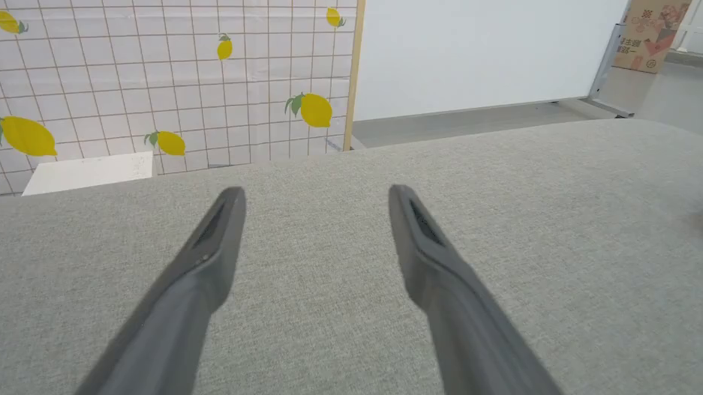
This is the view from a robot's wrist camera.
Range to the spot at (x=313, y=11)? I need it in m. ~0.696 m.
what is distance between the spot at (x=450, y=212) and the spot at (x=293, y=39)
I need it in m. ~0.565 m.
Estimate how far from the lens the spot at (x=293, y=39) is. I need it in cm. ~70.9 cm.
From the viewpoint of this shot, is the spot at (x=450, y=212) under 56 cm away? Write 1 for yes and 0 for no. 1
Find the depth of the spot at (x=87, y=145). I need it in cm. ~64.9 cm.
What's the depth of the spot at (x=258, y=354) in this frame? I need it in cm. ~17.0 cm.
